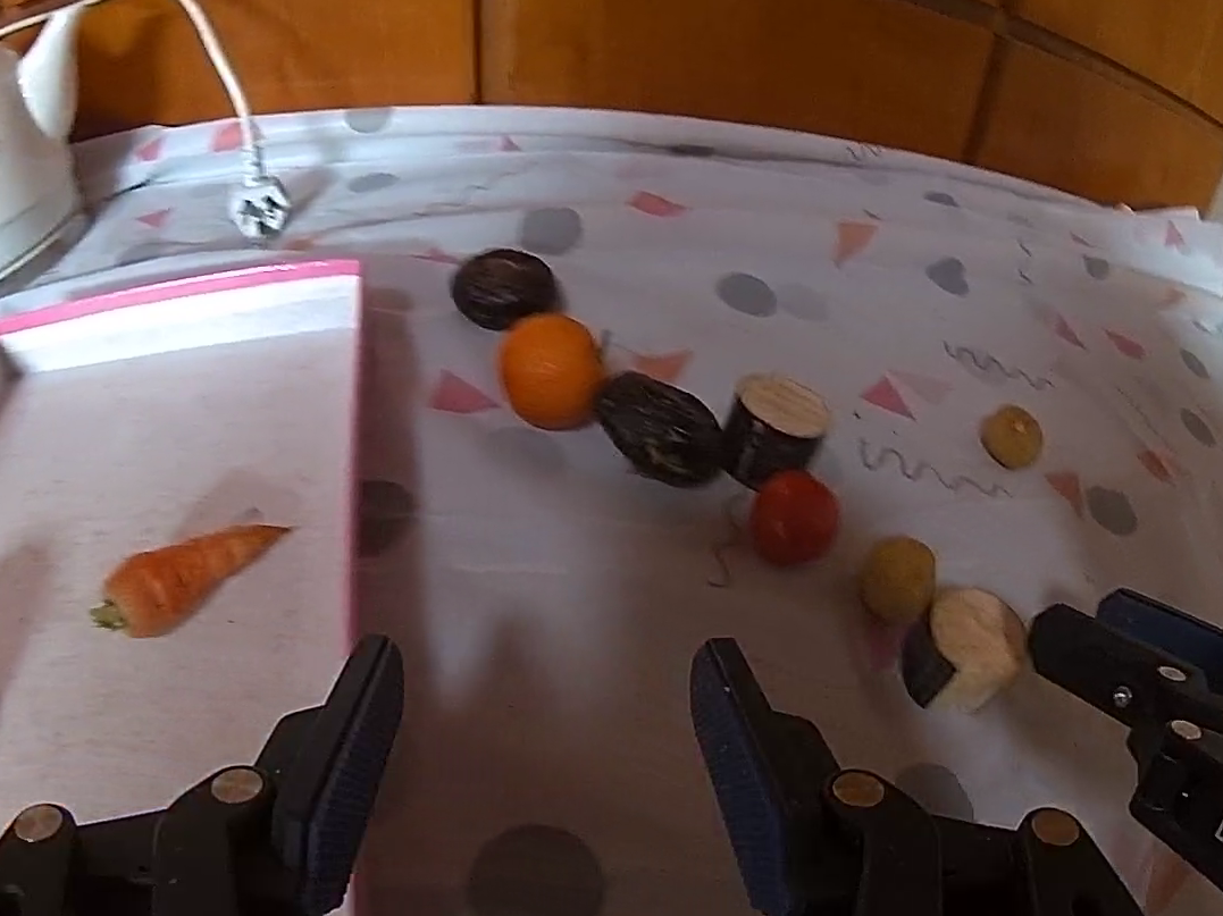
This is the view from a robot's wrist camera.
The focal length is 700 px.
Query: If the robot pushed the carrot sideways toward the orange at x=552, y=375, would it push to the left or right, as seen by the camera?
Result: right
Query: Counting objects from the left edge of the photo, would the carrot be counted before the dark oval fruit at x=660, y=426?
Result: yes
